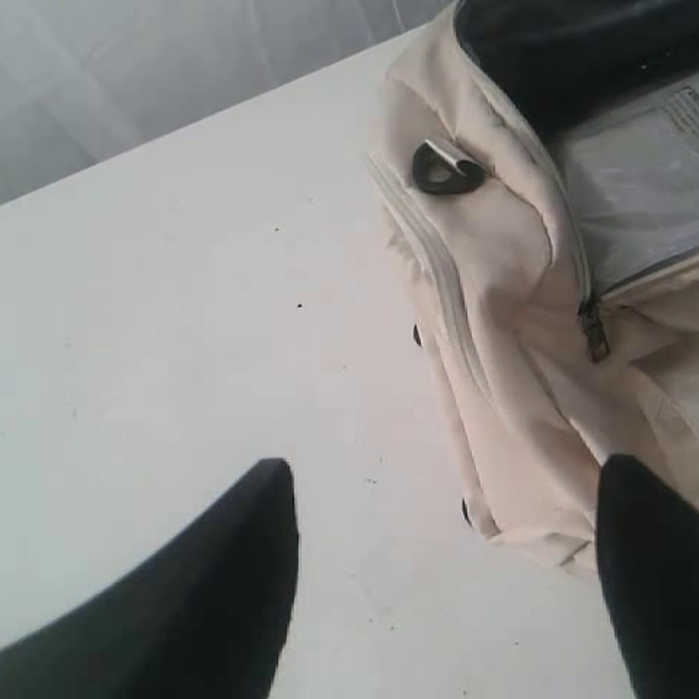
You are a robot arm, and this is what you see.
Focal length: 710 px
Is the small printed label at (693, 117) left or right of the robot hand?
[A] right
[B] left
A

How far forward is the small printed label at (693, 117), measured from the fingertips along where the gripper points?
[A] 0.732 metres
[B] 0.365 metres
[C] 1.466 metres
B

